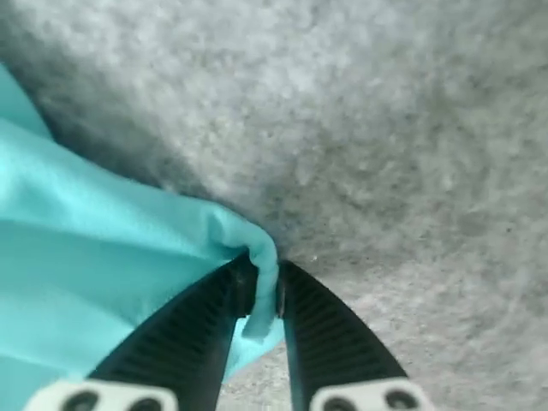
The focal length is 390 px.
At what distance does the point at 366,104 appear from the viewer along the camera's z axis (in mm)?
97

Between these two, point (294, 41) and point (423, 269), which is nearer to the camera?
point (294, 41)

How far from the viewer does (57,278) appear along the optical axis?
0.13 meters

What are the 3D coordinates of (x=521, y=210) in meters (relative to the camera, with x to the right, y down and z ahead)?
(0.069, 0.001, 0.112)

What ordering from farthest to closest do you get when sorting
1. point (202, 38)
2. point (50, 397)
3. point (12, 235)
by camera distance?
1. point (12, 235)
2. point (202, 38)
3. point (50, 397)

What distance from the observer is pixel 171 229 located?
0.12m

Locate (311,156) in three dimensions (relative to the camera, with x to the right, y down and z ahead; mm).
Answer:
(8, -14, 106)

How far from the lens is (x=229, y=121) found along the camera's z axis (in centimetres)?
10.2

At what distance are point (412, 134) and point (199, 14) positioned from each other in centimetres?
6.0

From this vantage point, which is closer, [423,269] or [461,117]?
[461,117]

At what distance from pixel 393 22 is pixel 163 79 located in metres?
0.06

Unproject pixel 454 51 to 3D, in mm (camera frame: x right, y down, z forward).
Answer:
(40, -36, 90)

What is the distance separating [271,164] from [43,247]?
0.08 metres

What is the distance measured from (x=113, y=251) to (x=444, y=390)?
0.464ft

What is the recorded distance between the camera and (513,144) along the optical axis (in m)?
0.10

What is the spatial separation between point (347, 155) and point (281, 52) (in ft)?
0.10

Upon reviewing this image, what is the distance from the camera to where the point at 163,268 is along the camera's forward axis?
13.0 cm

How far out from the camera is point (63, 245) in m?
0.13

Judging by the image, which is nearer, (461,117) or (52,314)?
(461,117)

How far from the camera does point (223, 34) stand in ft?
0.30

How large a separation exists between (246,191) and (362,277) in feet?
0.16

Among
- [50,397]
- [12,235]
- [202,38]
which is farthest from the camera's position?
[12,235]

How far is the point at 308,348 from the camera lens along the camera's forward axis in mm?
92
